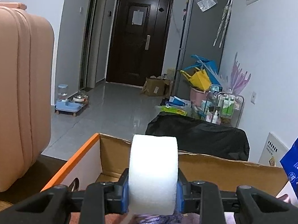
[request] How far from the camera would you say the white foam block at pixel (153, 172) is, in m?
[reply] about 0.124 m
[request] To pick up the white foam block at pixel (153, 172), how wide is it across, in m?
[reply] about 0.029 m
